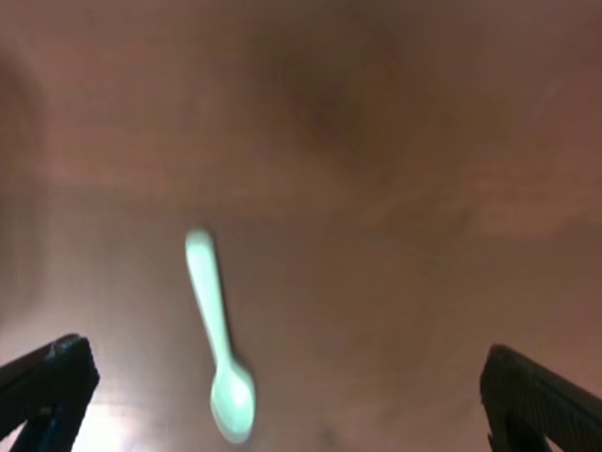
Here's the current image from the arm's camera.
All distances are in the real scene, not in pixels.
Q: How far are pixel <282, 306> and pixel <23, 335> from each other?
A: approximately 20.3 centimeters
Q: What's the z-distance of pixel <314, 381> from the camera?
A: approximately 35.0 centimeters
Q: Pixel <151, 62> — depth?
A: approximately 33.1 centimeters
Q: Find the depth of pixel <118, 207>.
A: approximately 32.0 centimeters
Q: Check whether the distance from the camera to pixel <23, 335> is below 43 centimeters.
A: yes
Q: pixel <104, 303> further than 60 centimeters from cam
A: no
